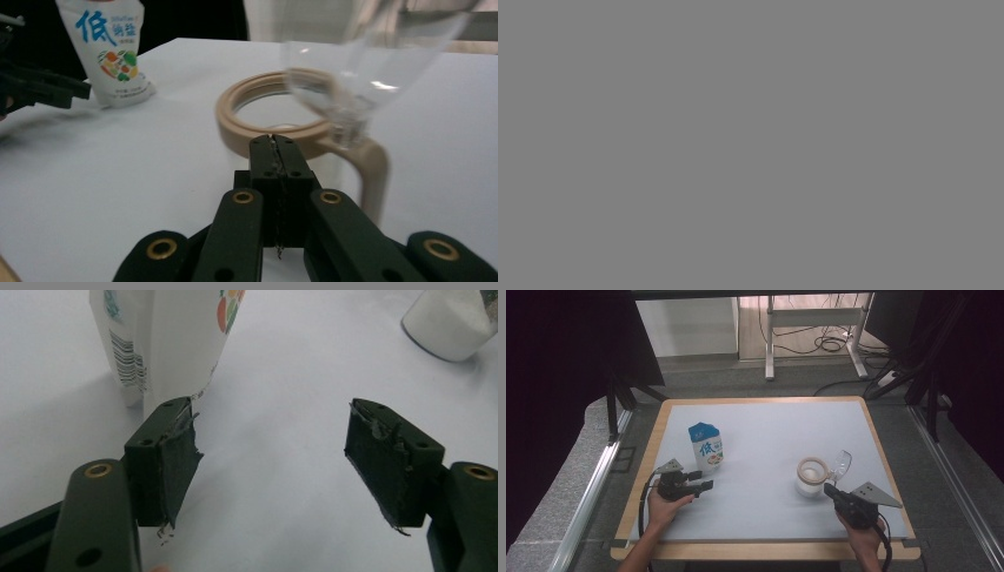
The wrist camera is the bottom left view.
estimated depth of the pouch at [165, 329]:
0.086 metres
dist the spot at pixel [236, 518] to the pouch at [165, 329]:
0.082 metres
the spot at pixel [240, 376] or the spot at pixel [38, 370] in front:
The spot at pixel [38, 370]
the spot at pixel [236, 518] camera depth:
0.124 metres
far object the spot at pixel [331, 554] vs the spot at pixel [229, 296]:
The spot at pixel [331, 554]
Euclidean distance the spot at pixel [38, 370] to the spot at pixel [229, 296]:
0.103 metres
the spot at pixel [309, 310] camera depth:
0.258 metres
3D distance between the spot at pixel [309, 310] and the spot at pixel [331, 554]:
0.214 metres
